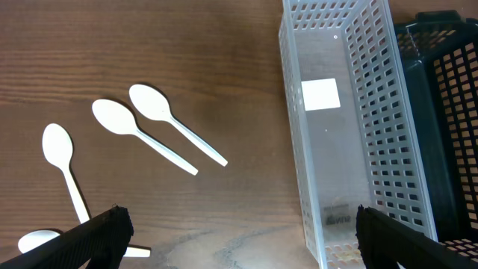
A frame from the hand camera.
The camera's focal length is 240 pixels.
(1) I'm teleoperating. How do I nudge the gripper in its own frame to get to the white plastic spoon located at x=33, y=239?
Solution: 27 cm to the left, 19 cm down and 15 cm forward, gripper frame.
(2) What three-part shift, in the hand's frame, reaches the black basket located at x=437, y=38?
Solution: To get to the black basket located at x=437, y=38: 27 cm to the right, 5 cm up and 28 cm forward.
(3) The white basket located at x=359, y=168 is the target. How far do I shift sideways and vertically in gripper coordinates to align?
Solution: Aligning the claw with the white basket located at x=359, y=168 in gripper coordinates takes 17 cm to the right and 12 cm down.
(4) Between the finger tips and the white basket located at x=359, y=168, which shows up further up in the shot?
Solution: The white basket located at x=359, y=168 is further up in the shot.
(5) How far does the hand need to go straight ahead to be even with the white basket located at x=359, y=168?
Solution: 22 cm ahead.
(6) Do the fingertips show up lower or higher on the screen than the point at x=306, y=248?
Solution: The fingertips are higher in the shot.
